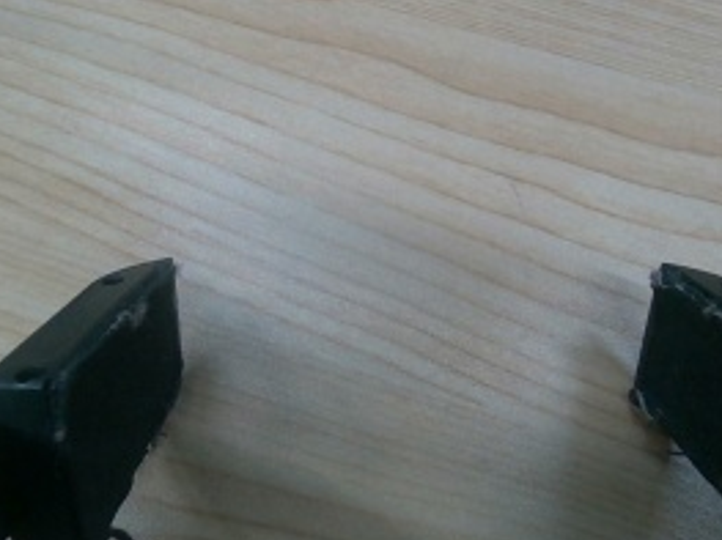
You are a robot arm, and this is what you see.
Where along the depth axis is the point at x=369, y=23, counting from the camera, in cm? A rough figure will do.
14 cm
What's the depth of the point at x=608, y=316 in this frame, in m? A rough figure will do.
0.11 m
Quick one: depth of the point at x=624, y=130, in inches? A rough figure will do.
5 in
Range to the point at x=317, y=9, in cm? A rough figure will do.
15 cm
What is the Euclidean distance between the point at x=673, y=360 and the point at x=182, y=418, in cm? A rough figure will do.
8 cm
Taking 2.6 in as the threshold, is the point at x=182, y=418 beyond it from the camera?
Yes
